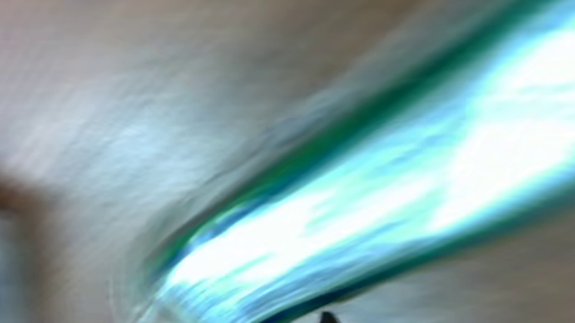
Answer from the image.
The distance between the lens and the point at x=376, y=92 is 8.5 cm.
In this image, the depth of the point at x=181, y=228 is roughly 11.3 cm.
When the point at x=489, y=316 and the point at x=108, y=203 are compared by distance to the camera, the closer is the point at x=489, y=316.
